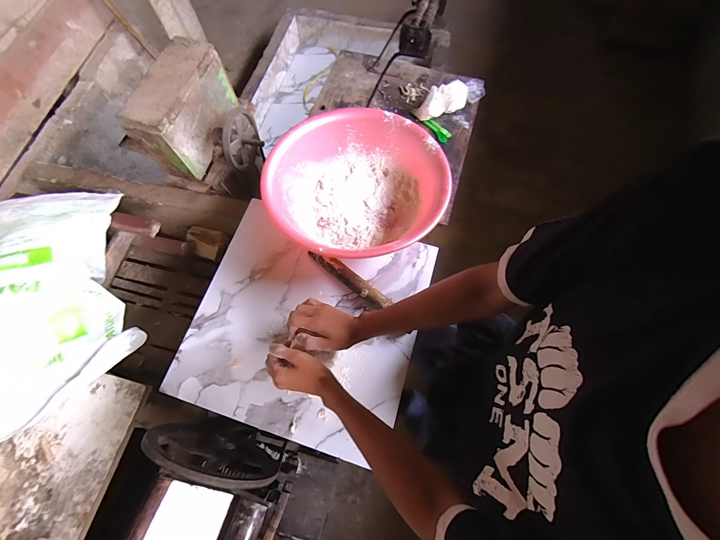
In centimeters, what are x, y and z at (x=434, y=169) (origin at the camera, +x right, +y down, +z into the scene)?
(17.6, -23.9, 72.5)

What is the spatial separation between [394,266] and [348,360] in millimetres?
241

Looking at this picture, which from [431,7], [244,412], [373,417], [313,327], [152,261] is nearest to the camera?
[373,417]

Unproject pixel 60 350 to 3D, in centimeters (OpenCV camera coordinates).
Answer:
(-80.0, 21.6, 81.8)

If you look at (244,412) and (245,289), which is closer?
(244,412)

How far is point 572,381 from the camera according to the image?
25.5cm

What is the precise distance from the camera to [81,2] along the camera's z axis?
1.310m

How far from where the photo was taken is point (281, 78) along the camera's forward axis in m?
2.061

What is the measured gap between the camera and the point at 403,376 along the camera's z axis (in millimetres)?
645

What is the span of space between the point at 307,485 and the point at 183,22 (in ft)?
6.828

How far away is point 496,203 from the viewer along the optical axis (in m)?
1.791

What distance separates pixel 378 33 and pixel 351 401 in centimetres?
233.9

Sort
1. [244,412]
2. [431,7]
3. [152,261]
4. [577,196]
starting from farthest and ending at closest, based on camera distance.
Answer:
[577,196]
[152,261]
[431,7]
[244,412]

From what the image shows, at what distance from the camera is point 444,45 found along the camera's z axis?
6.271ft

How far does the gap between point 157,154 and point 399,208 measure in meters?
0.766

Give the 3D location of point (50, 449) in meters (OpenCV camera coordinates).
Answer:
(-0.813, 0.472, 0.803)

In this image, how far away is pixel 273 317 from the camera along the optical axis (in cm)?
69.6

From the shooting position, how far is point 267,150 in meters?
1.864

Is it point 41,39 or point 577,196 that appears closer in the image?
point 41,39

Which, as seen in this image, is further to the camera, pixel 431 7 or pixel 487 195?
pixel 487 195

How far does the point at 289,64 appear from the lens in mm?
2114

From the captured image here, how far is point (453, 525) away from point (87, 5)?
215.6 centimetres

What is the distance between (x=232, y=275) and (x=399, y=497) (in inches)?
22.25
